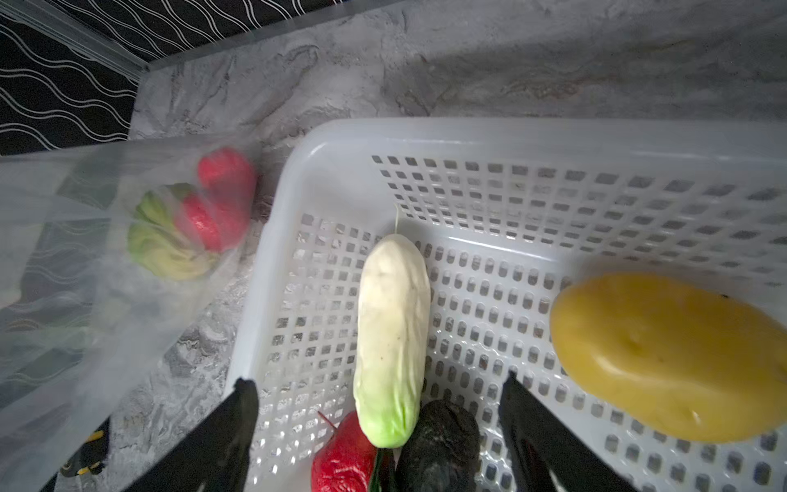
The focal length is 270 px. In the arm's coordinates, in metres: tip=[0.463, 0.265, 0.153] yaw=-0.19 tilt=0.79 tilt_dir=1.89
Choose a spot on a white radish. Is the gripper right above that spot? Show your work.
White radish: at (392, 332)
Going straight down, the gripper lands at: (452, 342)
Error right in the image ≈ -0.030 m
Error up in the image ≈ 0.011 m
Image right, in the arm's axes = (cos(yaw), sin(yaw)) = (cos(-0.19), sin(-0.19)) = (0.982, -0.189)
Image up, in the arm's axes = (-sin(yaw), cos(yaw)) = (0.189, 0.982)
Move = error right × image right + error up × image up = -0.030 × (0.982, -0.189) + 0.011 × (0.189, 0.982) = (-0.027, 0.016) m
Goal = tip + move = (0.463, 0.265) + (-0.027, 0.016) = (0.436, 0.281) m
Distance to move = √((-0.027)² + 0.016²) = 0.031 m
Lined up (within 0.02 m)? 0.031 ≥ 0.02, so no
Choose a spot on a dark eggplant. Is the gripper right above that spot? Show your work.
Dark eggplant: at (439, 447)
Going straight down, the gripper lands at: (452, 342)
Error right in the image ≈ -0.003 m
Error up in the image ≈ -0.052 m
Image right, in the arm's axes = (cos(yaw), sin(yaw)) = (cos(-0.19), sin(-0.19)) = (0.982, -0.189)
Image up, in the arm's axes = (-sin(yaw), cos(yaw)) = (0.189, 0.982)
Move = error right × image right + error up × image up = -0.003 × (0.982, -0.189) + (-0.052) × (0.189, 0.982) = (-0.013, -0.050) m
Goal = tip + move = (0.463, 0.265) + (-0.013, -0.050) = (0.450, 0.215) m
Distance to move = √((-0.013)² + (-0.050)²) = 0.052 m
Lined up (within 0.02 m)? 0.052 ≥ 0.02, so no
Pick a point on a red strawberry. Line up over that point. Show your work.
Red strawberry: at (344, 460)
Going straight down, the gripper lands at: (452, 342)
Error right in the image ≈ -0.062 m
Error up in the image ≈ -0.065 m
Image right, in the arm's axes = (cos(yaw), sin(yaw)) = (cos(-0.19), sin(-0.19)) = (0.982, -0.189)
Image up, in the arm's axes = (-sin(yaw), cos(yaw)) = (0.189, 0.982)
Move = error right × image right + error up × image up = -0.062 × (0.982, -0.189) + (-0.065) × (0.189, 0.982) = (-0.073, -0.052) m
Goal = tip + move = (0.463, 0.265) + (-0.073, -0.052) = (0.390, 0.213) m
Distance to move = √((-0.073)² + (-0.052)²) = 0.090 m
Lined up already (within 0.02 m)? 0.090 ≥ 0.02, so no
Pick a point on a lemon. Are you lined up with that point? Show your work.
Lemon: at (664, 358)
Going straight down, the gripper lands at: (452, 342)
Error right in the image ≈ 0.101 m
Error up in the image ≈ 0.006 m, ignoring height (the point only appears below the landing spot because of the viewpoint)
Image right, in the arm's axes = (cos(yaw), sin(yaw)) = (cos(-0.19), sin(-0.19)) = (0.982, -0.189)
Image up, in the arm's axes = (-sin(yaw), cos(yaw)) = (0.189, 0.982)
Move = error right × image right + error up × image up = 0.101 × (0.982, -0.189) + 0.006 × (0.189, 0.982) = (0.100, -0.013) m
Goal = tip + move = (0.463, 0.265) + (0.100, -0.013) = (0.563, 0.252) m
Distance to move = √(0.100² + (-0.013)²) = 0.101 m
Lined up (within 0.02 m)? 0.101 ≥ 0.02, so no
